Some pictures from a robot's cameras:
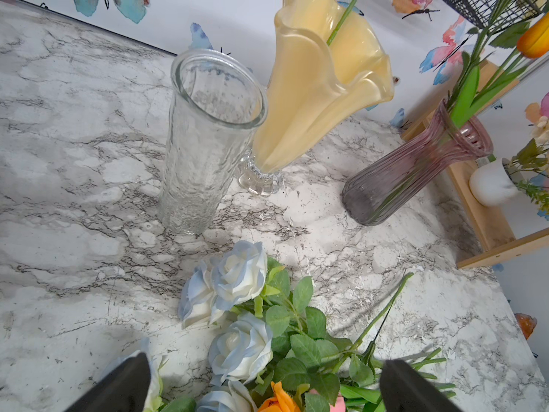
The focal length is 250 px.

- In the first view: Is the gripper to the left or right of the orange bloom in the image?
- Left
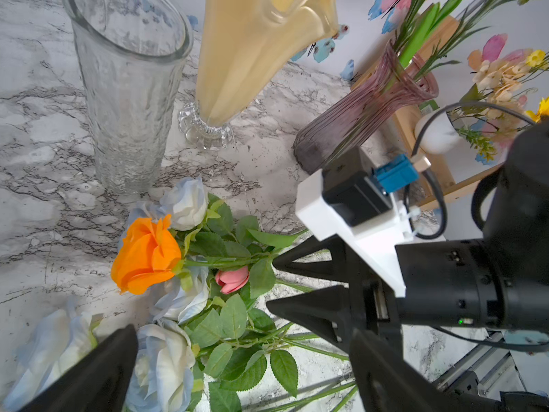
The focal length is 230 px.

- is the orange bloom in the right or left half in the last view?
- Left
